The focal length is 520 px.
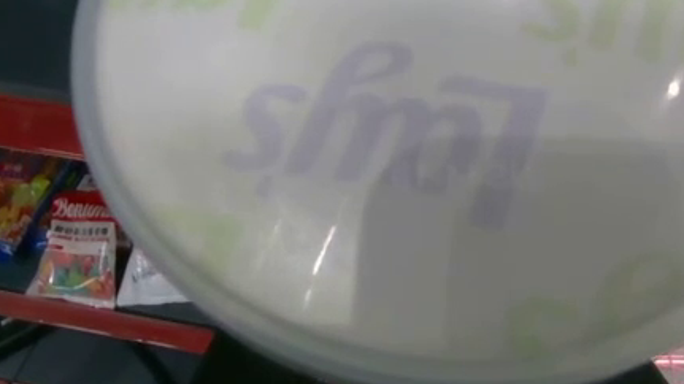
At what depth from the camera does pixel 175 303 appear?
2.382 ft

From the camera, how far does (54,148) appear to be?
38.3 cm

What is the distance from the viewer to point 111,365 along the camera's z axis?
1073 mm

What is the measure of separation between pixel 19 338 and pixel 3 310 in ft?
1.325

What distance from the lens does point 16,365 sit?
108.6cm

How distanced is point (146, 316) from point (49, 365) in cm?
51.9

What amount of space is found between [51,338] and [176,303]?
0.562 meters

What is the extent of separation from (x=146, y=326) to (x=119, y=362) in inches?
16.82

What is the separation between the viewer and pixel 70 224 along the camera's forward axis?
76.5 cm

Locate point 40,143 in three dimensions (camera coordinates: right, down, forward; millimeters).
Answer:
(-217, -34, 386)

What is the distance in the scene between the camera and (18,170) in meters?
0.827

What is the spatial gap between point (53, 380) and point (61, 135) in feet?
2.932

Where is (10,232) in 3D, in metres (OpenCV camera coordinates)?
(-0.477, 0.059, 0.769)

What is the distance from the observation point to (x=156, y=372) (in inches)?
41.87

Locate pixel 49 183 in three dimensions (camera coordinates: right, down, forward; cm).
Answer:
(-44.6, -1.2, 81.7)

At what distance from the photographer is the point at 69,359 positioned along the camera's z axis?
3.560 ft

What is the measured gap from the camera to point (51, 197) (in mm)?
803
